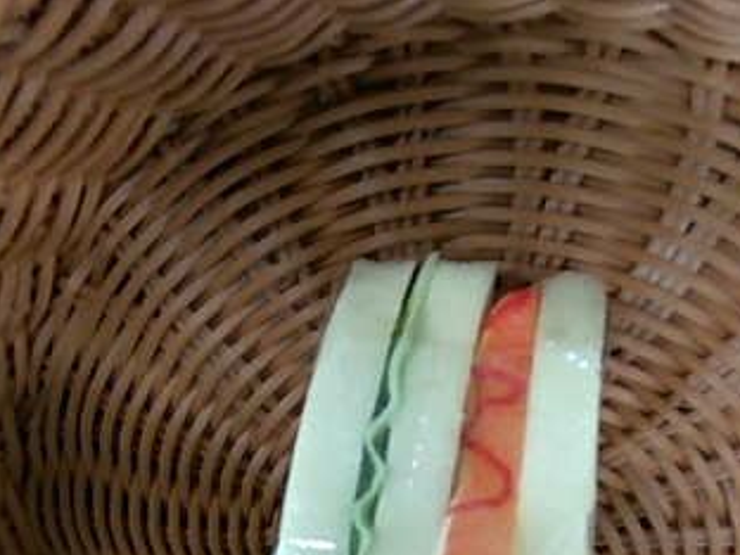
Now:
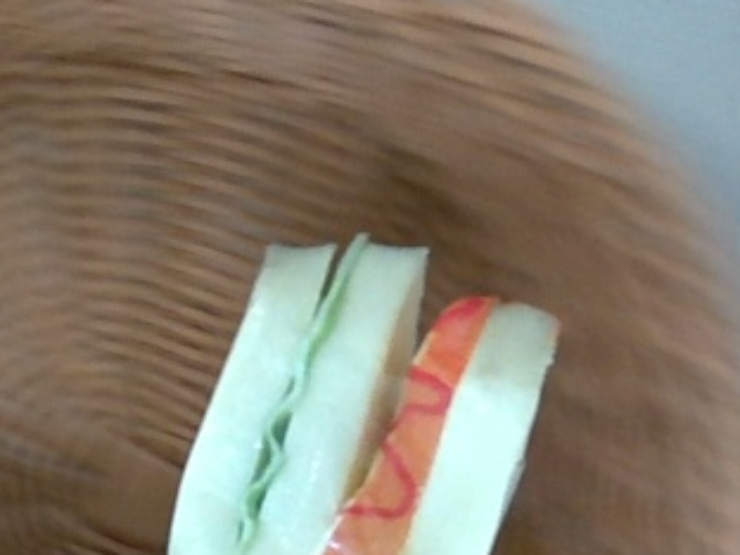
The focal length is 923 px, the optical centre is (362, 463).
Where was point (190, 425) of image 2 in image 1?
hidden
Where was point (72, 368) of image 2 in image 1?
hidden
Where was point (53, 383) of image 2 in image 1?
hidden
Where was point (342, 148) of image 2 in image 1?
out of view
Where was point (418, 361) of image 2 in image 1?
moved
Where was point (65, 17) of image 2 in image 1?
out of view
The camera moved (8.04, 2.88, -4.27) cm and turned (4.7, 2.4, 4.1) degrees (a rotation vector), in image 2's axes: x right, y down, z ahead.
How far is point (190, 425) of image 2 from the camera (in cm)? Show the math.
Same point in image 1: hidden, so can't triangulate
Depth ≈ 24.7 cm
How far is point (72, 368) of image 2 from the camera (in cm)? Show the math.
Same point in image 1: hidden, so can't triangulate
Depth ≈ 24.2 cm
